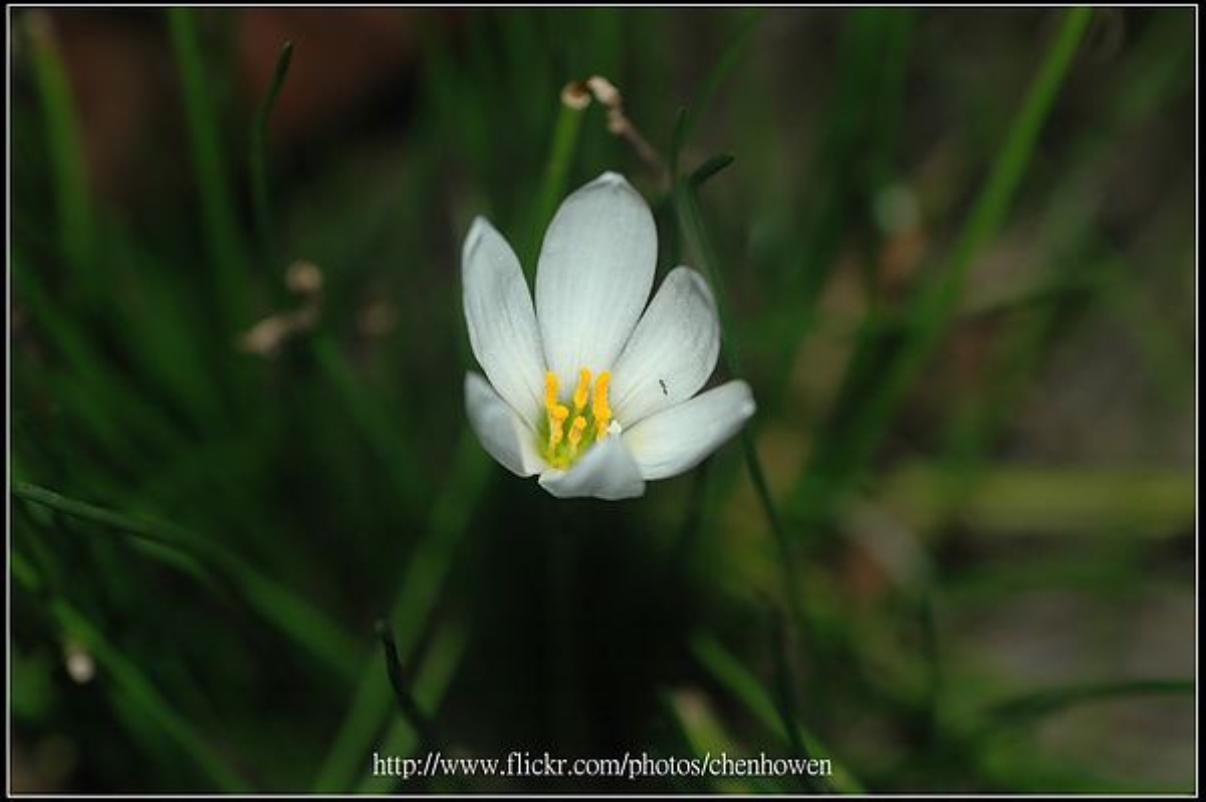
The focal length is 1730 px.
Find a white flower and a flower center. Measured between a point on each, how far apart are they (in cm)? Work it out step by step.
White flower: pixel (595, 354), depth: about 24.9 cm
Flower center: pixel (573, 423), depth: about 24.5 cm
Difference in the image plane: about 1.0 cm
Depth difference = 24.9 - 24.5 = 0.4 cm
Straight-line distance = sqrt(difference in the image plane^2 + depth difference^2) = sqrt(1.0^2 + 0.4^2) = 1.1 cm
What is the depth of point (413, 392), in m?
0.351
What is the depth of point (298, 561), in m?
0.334
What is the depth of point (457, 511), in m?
0.317
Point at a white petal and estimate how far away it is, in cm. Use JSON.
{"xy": [593, 276], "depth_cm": 24.3}
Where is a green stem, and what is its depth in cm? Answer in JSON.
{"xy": [230, 565], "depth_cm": 27.2}
